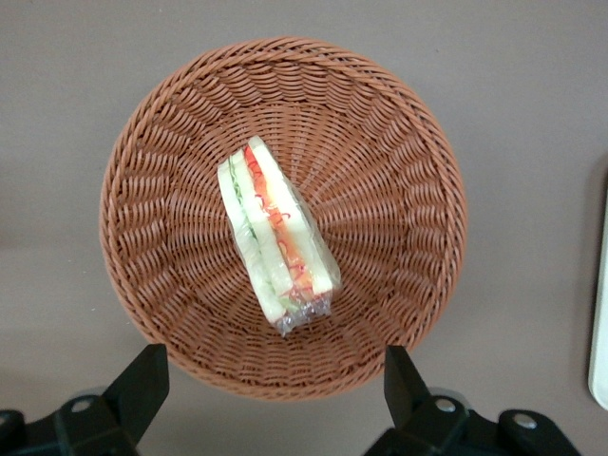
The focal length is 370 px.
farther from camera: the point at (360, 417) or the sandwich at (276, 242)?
the point at (360, 417)
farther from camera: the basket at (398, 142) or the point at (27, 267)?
the point at (27, 267)
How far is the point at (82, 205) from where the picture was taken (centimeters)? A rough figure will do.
34cm
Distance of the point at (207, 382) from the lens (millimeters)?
317mm
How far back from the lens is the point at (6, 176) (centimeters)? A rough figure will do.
34cm
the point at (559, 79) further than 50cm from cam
no
